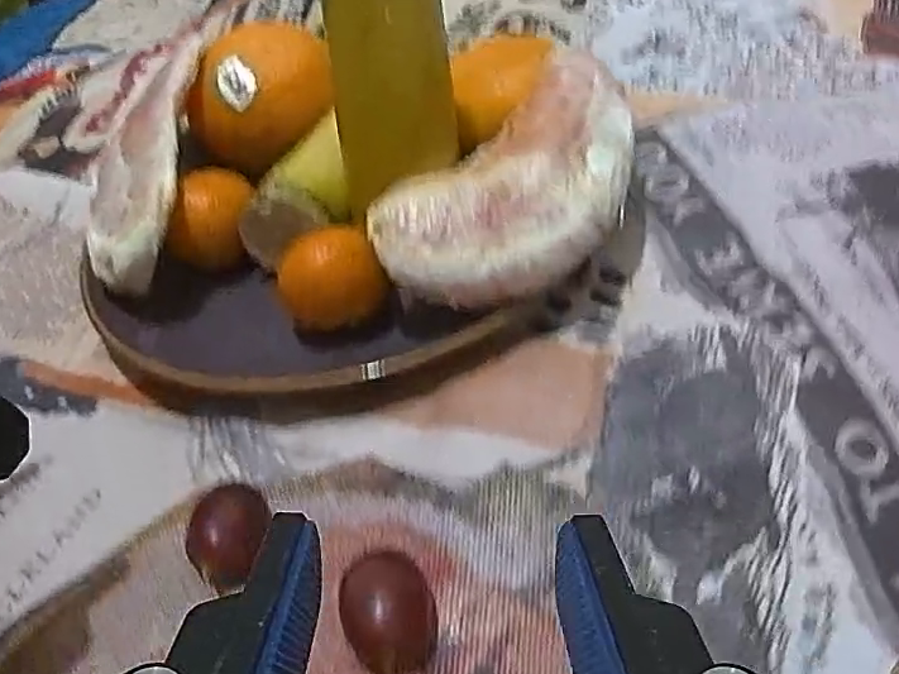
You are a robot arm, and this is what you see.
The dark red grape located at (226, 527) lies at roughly 180 millimeters from the camera.
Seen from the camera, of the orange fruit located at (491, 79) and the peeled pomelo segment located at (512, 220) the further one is the orange fruit.
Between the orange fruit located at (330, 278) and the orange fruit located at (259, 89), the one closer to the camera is the orange fruit located at (330, 278).
